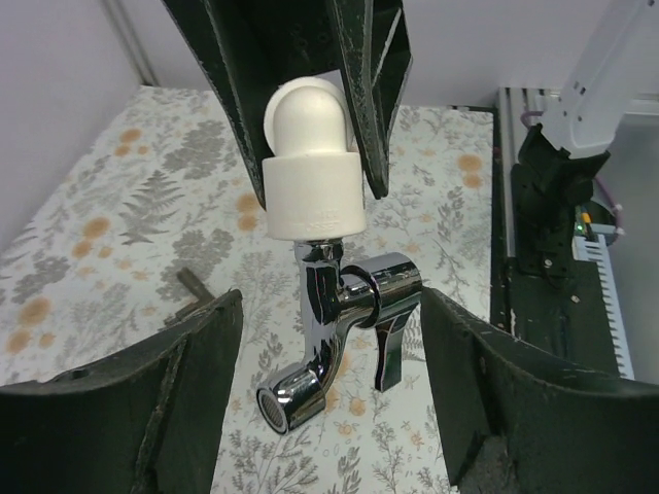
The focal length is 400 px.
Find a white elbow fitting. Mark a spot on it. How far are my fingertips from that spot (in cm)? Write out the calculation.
Where the fingertips would meet: pixel (330, 301), depth: about 14.9 cm
White elbow fitting: pixel (312, 180), depth: about 13.6 cm
Forward = object depth - fingertip depth = 13.6 - 14.9 = -1.3 cm
Right of the fingertips: about -0.6 cm
Down from the fingertips: about -4.2 cm
Distance = sqrt(forward^2 + right^2 + down^2) = sqrt((-1.3)^2 + (-0.6)^2 + (-4.2)^2) = 4.4 cm
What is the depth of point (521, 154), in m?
0.497
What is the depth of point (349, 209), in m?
0.141
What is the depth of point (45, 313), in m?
0.540
